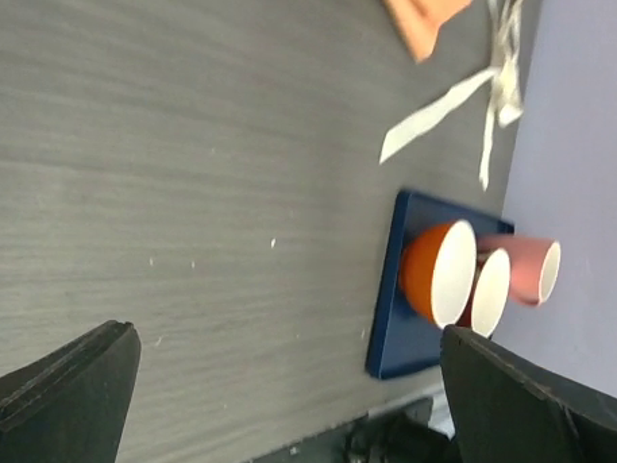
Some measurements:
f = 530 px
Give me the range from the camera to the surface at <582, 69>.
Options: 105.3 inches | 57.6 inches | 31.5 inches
31.5 inches
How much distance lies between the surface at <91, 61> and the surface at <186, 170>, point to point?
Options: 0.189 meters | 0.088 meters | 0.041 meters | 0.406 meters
0.088 meters
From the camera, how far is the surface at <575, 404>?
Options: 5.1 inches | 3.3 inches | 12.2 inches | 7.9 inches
3.3 inches
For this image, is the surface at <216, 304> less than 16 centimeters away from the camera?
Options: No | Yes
No
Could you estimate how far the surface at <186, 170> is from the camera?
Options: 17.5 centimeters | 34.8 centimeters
34.8 centimeters
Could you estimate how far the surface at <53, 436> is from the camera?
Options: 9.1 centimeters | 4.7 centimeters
9.1 centimeters
